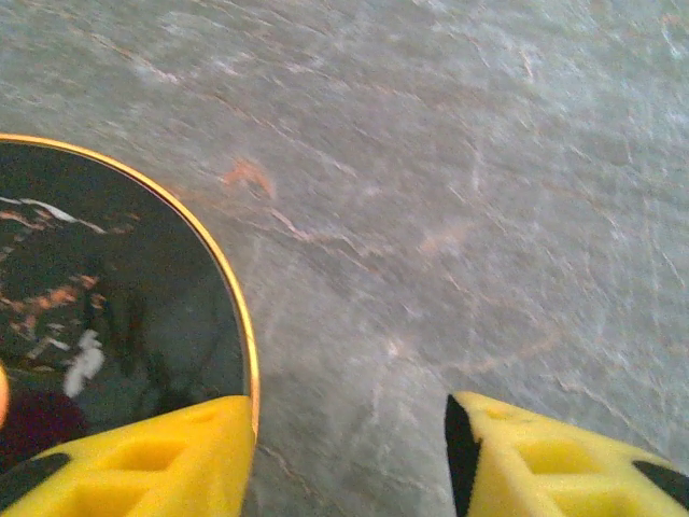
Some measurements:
I need the actual distance from the spot at 486,191 to the spot at 646,75, not the on-screen one. Round it. -> approx. 5 in
Can you tell how far the spot at 486,371 is from the camera? Round it. -> approx. 6 in
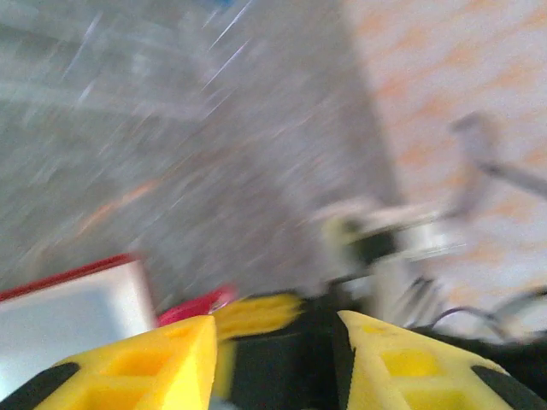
I need the actual distance from the spot at 419,192 to the spot at 437,342, not the on-screen one. Round it. -> approx. 25 in
Can you tell how far the spot at 287,127 is from the camera? Round it. -> approx. 14 in
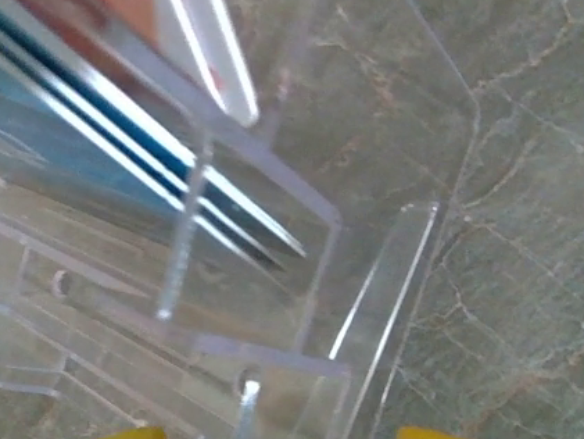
I need the actual distance from the spot at 129,363 to the spot at 430,252, not the on-screen one. Round it. -> approx. 4 in
Can you tell how far the spot at 139,416 is from the camera? Round it. -> approx. 6 in
